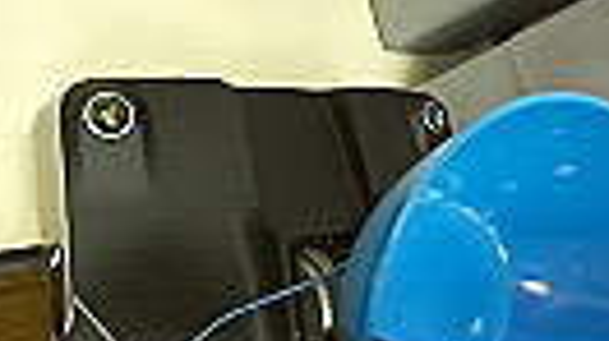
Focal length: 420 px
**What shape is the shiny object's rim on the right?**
Its rim is curved and looks round.

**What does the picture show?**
A blurry close-up shows a black plastic-looking part with round fasteners at its upper corners, a shiny blue rounded object in front of it on the right, and a pale surface behind.

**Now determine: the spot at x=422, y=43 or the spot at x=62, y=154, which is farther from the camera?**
the spot at x=422, y=43

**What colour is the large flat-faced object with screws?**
Black

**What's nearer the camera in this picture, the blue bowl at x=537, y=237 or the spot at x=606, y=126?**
the spot at x=606, y=126

